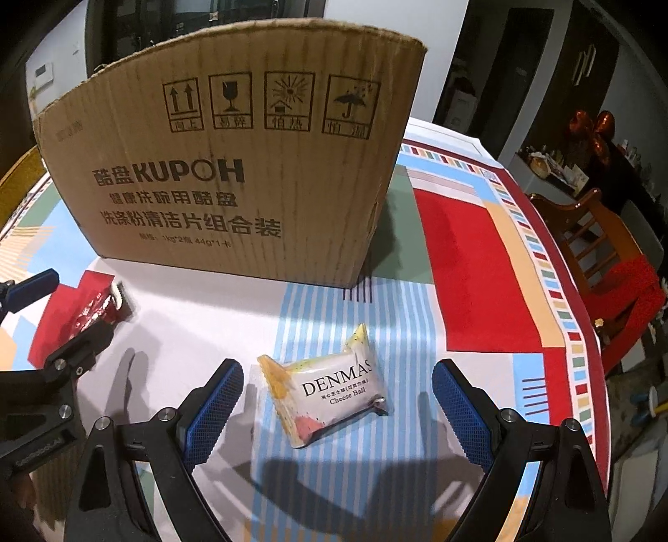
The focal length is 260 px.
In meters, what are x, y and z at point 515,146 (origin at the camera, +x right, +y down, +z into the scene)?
(1.608, -1.273, 1.654)

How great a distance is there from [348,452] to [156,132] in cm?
17.8

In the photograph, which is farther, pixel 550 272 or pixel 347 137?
pixel 550 272

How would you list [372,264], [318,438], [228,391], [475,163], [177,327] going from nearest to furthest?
[228,391]
[318,438]
[177,327]
[372,264]
[475,163]

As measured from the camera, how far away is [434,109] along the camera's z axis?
0.962 m

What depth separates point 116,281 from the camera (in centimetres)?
14.8

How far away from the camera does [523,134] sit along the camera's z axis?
1515 mm

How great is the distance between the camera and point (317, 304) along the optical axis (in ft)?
0.534

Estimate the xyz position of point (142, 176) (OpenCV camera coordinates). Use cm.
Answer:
(-9.8, -5.6, 9.3)

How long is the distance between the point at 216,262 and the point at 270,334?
60 millimetres

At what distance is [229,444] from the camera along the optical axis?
4.27 inches

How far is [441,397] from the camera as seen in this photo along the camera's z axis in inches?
3.87

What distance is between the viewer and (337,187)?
102 millimetres

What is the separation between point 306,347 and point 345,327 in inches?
1.07

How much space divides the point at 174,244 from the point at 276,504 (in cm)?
16.3

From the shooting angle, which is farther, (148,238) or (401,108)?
(148,238)

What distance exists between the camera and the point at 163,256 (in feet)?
0.495

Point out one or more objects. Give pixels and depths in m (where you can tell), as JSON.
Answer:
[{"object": "white cheese-ball packet", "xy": [330, 392], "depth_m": 0.109}, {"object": "wooden chair", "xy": [593, 242]}]
